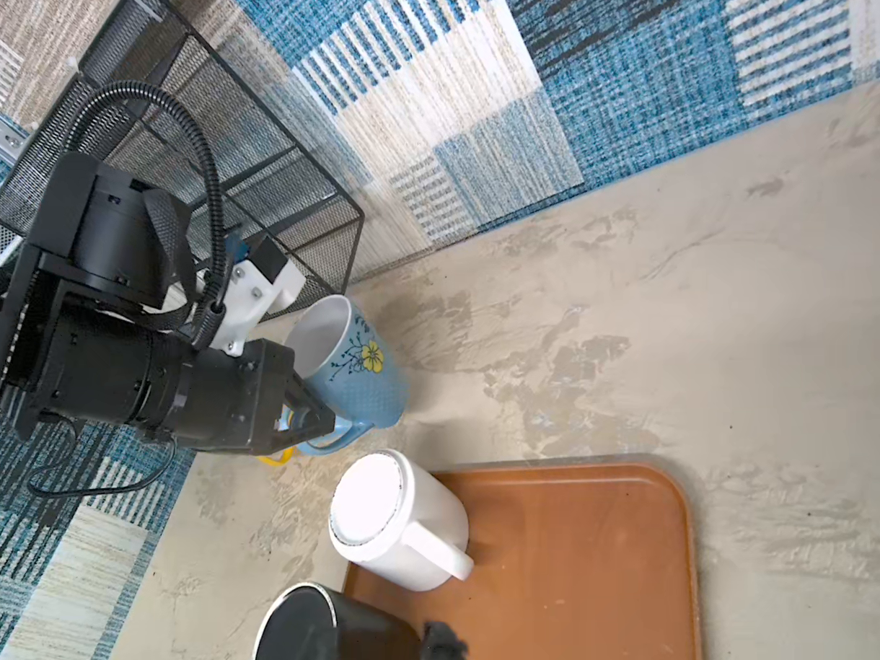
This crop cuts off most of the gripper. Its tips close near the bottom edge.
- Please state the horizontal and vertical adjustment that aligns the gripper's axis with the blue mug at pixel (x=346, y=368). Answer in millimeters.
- left: 22 millimeters; down: 78 millimeters
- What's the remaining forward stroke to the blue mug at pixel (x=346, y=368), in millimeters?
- 284 millimeters
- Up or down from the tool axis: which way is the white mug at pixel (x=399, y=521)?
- down
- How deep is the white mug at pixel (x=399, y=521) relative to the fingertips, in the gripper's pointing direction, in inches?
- 7.8 inches
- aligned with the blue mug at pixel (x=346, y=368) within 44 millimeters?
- no
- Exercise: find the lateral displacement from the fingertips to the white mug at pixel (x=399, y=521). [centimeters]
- right: 1.7 centimeters
